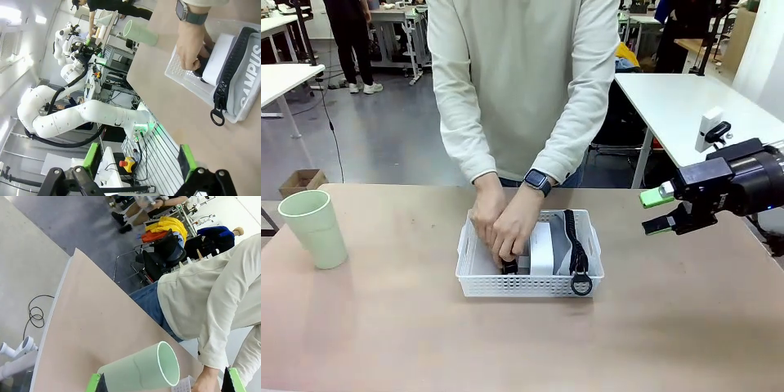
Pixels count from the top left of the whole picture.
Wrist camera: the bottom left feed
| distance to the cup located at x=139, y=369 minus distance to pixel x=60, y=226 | -166 cm |
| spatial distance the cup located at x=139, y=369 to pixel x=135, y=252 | 302 cm |
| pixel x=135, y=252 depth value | 329 cm |
